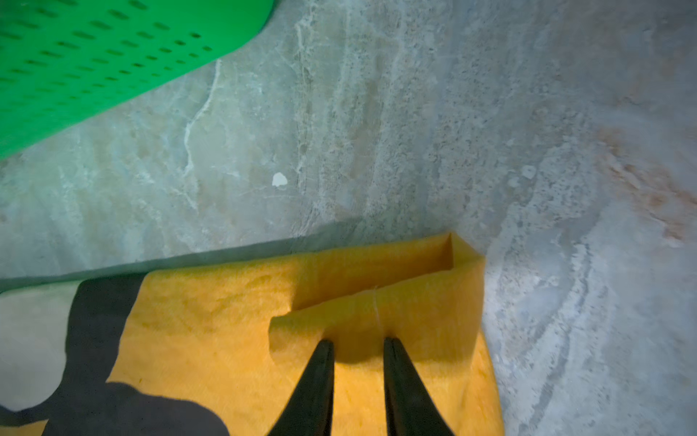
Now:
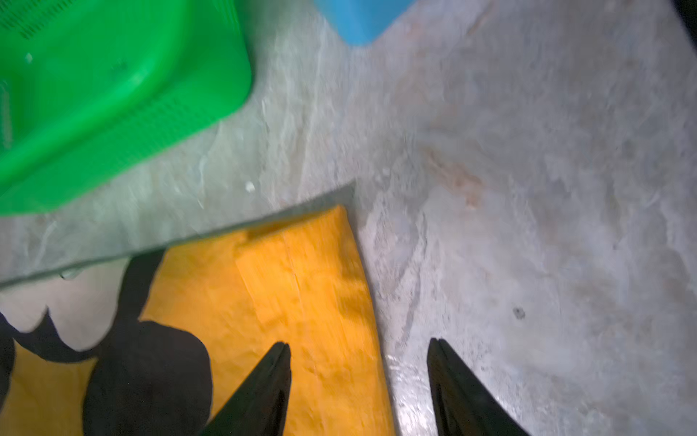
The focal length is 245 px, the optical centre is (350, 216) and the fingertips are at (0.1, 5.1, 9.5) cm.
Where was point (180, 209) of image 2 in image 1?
[156, 208]
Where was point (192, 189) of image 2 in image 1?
[174, 176]
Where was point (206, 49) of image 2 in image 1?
out of view
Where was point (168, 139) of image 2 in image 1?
[124, 90]
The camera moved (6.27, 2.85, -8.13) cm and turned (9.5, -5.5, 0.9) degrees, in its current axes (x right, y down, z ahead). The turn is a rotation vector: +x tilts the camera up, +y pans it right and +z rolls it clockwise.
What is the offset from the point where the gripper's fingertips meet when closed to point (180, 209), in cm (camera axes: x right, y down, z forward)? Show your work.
In image 1: (156, 208)
Lens distortion: small
Without the rotation = (156, 208) rotated by (-9.5, 5.5, -0.9) degrees = (190, 251)
Parallax in y = 251 − 209 = 42 px
Pixels from centre = 251 − 216 = 35 px
Depth = (focal length × move down − pixels from centre × move ahead) ÷ parallax = (245 × 2.85 − 35 × (-8.13)) ÷ 42 = (698.25 − (-284.55)) ÷ 42 = 982.8 ÷ 42 = 23.4 cm
Right of the camera = (x − centre x) × depth ÷ focal length = (180 − 350) × 23.4 ÷ 245 = -16.2 cm
Down from the camera = (y − centre y) × depth ÷ focal length = (209 − 216) × 23.4 ÷ 245 = -0.7 cm
From the fingertips = (right, down, depth) − fingertips = (-16.2, -0.7, 23.4) − (0.1, 5.1, 9.5) = (-16.3, -5.8, 13.9) cm
Between the fingers? no
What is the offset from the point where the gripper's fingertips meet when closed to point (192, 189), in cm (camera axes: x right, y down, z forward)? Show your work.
In image 1: (174, 176)
Lens distortion: small
Without the rotation = (174, 176) rotated by (-9.5, 5.5, -0.9) degrees = (209, 221)
Parallax in y = 221 − 189 = 32 px
Pixels from centre = 221 − 216 = 5 px
Depth = (focal length × move down − pixels from centre × move ahead) ÷ parallax = (245 × 2.85 − 5 × (-8.13)) ÷ 32 = (698.25 − (-40.65)) ÷ 32 = 738.9 ÷ 32 = 23.1 cm
Right of the camera = (x − centre x) × depth ÷ focal length = (192 − 350) × 23.1 ÷ 245 = -14.9 cm
Down from the camera = (y − centre y) × depth ÷ focal length = (189 − 216) × 23.1 ÷ 245 = -2.5 cm
From the fingertips = (right, down, depth) − fingertips = (-14.9, -2.5, 23.1) − (0.1, 5.1, 9.5) = (-15.0, -7.6, 13.6) cm
Between the fingers? no
